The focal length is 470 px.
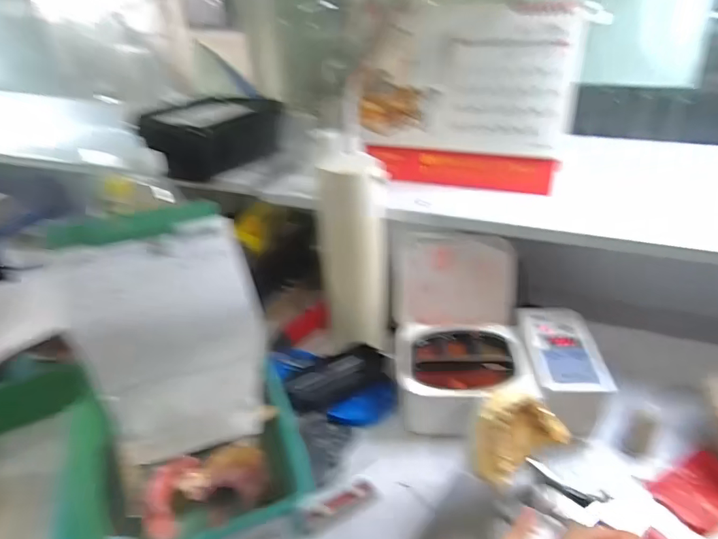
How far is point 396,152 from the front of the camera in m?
0.582

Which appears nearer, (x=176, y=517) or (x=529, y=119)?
(x=176, y=517)

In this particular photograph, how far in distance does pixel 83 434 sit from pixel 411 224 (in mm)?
360

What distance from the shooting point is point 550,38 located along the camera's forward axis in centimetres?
46.7

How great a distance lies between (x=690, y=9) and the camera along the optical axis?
50.1cm

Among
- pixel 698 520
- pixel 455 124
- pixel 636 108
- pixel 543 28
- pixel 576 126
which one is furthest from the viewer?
pixel 576 126

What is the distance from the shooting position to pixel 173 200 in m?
0.544

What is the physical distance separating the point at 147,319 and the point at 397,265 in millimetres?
254

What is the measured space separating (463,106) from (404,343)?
10.84 inches

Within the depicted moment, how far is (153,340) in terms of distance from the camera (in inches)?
17.33

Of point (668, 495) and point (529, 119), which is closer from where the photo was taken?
point (668, 495)

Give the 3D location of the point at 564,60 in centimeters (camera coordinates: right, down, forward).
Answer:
(21.4, -21.7, 47.8)

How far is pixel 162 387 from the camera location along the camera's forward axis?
0.440 m

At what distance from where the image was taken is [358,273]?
0.508 meters

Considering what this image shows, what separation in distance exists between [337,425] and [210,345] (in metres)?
0.143

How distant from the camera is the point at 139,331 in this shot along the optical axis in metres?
0.436

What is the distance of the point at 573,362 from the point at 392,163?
313mm

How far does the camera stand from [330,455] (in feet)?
1.440

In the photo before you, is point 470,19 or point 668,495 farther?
point 470,19

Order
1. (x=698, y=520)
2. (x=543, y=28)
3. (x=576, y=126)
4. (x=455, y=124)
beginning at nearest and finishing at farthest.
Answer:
(x=698, y=520)
(x=543, y=28)
(x=455, y=124)
(x=576, y=126)

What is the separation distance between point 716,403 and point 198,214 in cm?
49.5

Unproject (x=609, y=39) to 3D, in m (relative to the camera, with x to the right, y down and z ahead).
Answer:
(0.308, -0.282, 0.563)

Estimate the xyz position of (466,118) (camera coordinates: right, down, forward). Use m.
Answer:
(0.124, -0.173, 0.538)
